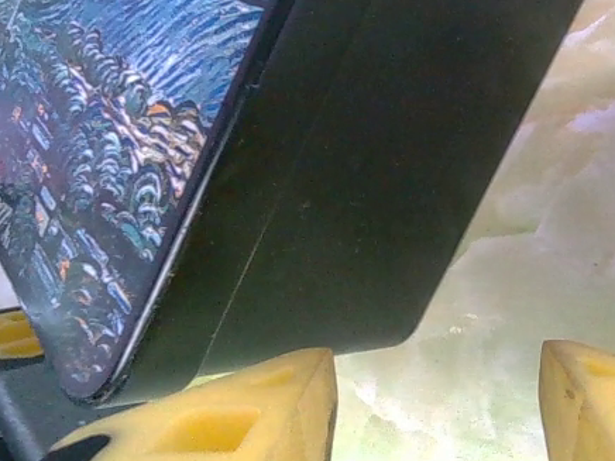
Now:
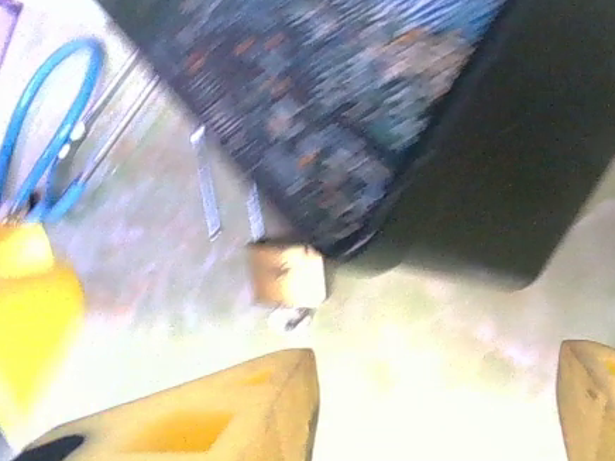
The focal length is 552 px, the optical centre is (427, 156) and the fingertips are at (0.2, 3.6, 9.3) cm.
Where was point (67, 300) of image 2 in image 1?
out of view
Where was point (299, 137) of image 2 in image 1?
[61, 235]
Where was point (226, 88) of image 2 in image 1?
[2, 164]
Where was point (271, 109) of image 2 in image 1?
[39, 195]
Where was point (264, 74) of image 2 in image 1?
[34, 148]
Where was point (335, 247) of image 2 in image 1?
[90, 383]
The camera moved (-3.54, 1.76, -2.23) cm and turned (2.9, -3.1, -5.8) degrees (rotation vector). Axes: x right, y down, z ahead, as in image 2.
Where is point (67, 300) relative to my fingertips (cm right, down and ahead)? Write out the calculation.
Match in image 1: out of view, so can't triangulate
Estimated depth ≈ 14.5 cm
Right of the camera ≈ -9.6 cm
Down from the camera ≈ 3.9 cm
From the fingertips = (right, down, depth) - fingertips = (-9.6, 3.9, 14.5) - (0.2, 3.6, 9.3) = (-9.8, 0.3, 5.2) cm
If I closed now, would that point be between the fingertips? no
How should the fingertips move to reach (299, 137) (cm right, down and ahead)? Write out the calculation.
Match in image 1: (61, 235)
Lens distortion: small
With the camera's turn undone = (61, 235) rotated by (-2.9, 3.1, 5.8) degrees = (93, 225)
Parallax in x = 93 - 299 = -206 px
Pixels from centre = 93 - 427 = -334 px
Depth = (focal length · move right - pixels from centre · move ahead) / parallax = (552 · (-3.54) - (-334) · (-2.23)) / (-206) = (-1954.08 - 744.82) / (-206) = -2698.9 / (-206) = 13.1 cm
Right of the camera = (x - centre x) · depth / focal length = (299 - 427) · 13.1 / 552 = -3.0 cm
Down from the camera = (y - centre y) · depth / focal length = (137 - 156) · 13.1 / 552 = -0.5 cm
From the fingertips = (right, down, depth) - fingertips = (-3.0, -0.5, 13.1) - (0.2, 3.6, 9.3) = (-3.2, -4.1, 3.8) cm
If I closed now, would that point be between the fingertips? no
